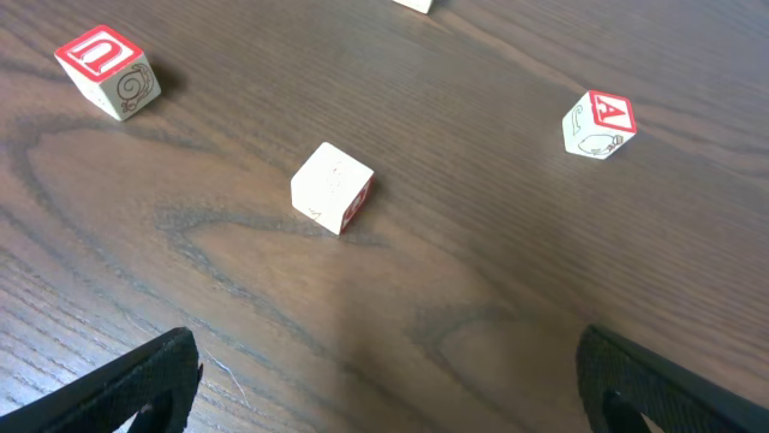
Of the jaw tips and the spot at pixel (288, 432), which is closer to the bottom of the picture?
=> The spot at pixel (288, 432).
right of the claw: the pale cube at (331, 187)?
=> No.
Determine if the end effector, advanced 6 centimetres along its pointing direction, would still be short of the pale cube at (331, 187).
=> Yes.
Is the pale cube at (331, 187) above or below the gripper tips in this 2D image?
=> Above.
